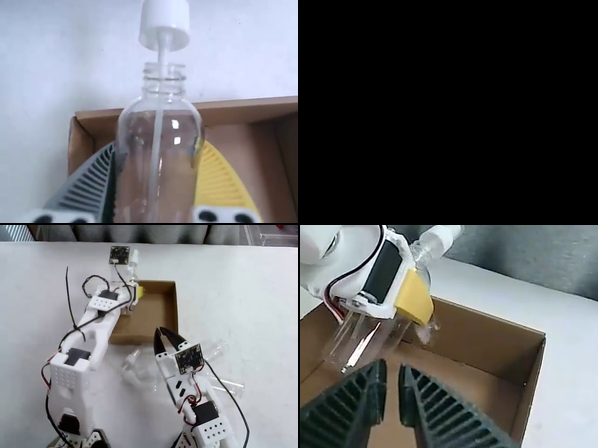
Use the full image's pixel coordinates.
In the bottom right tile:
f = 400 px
Guess how far the box located at (525, 363) is from the lens. Answer in inches.
12.4
What's the range from the camera to the point at (484, 320) (inches)?
12.0
Between the point at (562, 344) and the point at (476, 437), which is further from where the shot was taken?
point at (562, 344)
Estimate the camera's range to the point at (506, 251). Answer in inches.
18.6
